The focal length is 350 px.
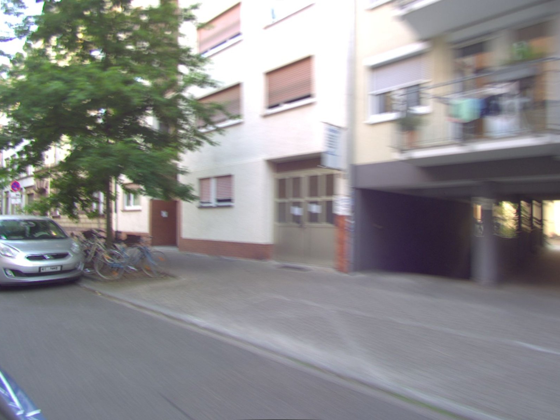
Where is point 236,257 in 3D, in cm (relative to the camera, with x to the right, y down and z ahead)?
(-146, 154, 1170)

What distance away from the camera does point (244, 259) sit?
11.3 metres

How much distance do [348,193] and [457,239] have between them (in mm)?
8882

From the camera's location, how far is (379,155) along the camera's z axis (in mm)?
8313

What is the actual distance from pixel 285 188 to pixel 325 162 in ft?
5.69

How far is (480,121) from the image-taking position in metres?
7.63

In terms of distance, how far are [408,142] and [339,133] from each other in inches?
96.9

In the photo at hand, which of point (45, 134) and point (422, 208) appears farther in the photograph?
point (422, 208)

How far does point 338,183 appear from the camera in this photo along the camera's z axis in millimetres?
9373

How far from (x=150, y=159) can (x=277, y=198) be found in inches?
170

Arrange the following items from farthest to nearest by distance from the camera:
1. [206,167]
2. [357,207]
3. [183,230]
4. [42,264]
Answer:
[183,230]
[206,167]
[357,207]
[42,264]

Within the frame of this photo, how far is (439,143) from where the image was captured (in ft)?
24.3

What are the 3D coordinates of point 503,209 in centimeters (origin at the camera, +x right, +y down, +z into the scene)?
(1712, -4, 2664)

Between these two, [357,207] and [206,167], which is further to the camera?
[206,167]

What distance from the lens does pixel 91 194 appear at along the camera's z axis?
39.0ft

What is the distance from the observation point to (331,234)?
31.3 feet

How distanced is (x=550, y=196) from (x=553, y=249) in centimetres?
428

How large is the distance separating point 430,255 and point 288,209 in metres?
5.78

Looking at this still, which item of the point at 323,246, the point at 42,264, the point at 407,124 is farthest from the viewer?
the point at 323,246

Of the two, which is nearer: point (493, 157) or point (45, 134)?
point (493, 157)

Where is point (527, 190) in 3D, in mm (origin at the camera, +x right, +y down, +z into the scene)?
(7157, -540, 10022)

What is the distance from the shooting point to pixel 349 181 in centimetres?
885

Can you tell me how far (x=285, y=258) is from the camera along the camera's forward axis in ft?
35.5
